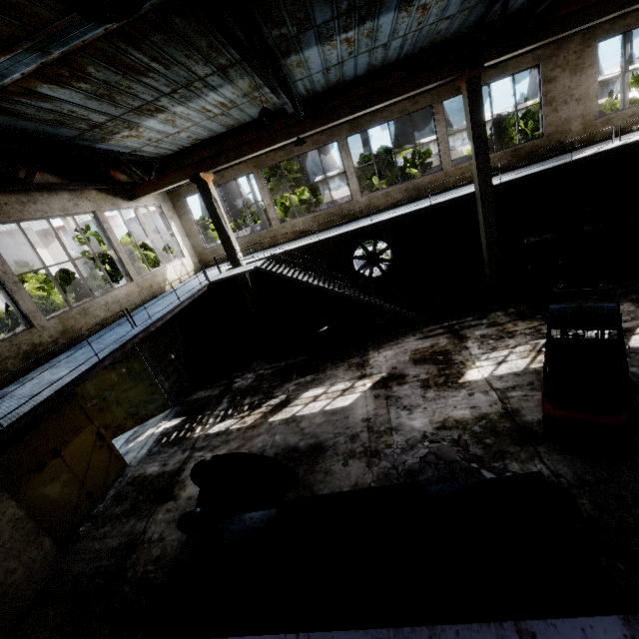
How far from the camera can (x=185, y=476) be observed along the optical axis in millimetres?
8812

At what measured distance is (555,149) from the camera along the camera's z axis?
13422 millimetres

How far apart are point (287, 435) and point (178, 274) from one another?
31.7 feet

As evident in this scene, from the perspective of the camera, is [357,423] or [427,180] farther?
[427,180]

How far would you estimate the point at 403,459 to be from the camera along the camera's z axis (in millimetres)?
6793

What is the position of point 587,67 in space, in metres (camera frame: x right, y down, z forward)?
(10.31, -9.70, 12.29)

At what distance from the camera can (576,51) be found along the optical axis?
1213 cm

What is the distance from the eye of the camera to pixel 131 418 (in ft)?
39.5

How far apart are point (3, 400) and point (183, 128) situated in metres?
10.7

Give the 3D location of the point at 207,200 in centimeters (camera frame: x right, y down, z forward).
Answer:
(-440, -468, 1252)

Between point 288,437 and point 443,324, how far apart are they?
7.01 meters

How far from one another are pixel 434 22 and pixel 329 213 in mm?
7425

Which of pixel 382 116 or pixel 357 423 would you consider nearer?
pixel 357 423

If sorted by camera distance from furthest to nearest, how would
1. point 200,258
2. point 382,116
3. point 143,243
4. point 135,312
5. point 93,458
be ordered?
point 143,243 → point 200,258 → point 382,116 → point 135,312 → point 93,458

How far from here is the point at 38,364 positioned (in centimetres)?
806

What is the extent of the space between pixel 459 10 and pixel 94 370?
48.4 ft

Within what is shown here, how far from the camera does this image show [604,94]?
154 ft

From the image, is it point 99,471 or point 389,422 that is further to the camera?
point 99,471

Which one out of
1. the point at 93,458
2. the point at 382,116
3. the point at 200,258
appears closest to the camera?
the point at 93,458

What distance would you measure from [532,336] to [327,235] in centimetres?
846

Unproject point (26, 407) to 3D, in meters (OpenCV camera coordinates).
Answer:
(-5.07, 1.53, 5.53)

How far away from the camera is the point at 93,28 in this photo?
19.1 ft

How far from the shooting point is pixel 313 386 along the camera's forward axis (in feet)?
35.8
